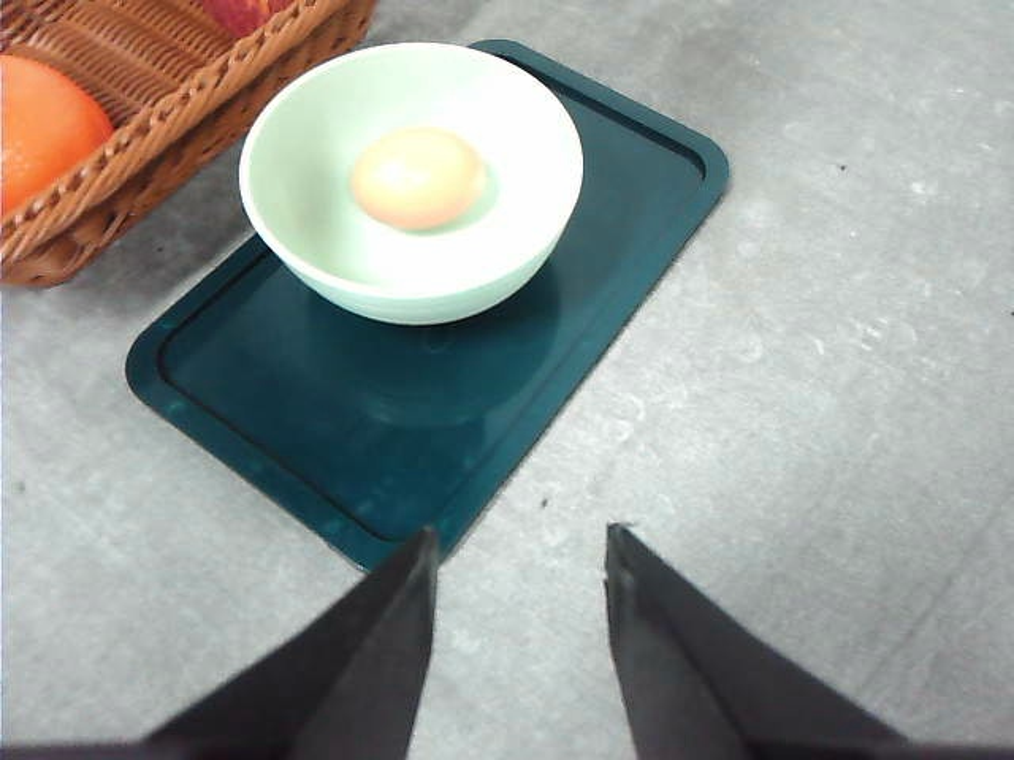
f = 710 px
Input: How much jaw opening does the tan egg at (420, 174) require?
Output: Just about 5.7cm.
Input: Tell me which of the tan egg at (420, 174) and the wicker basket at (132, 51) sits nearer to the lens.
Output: The tan egg sits closer.
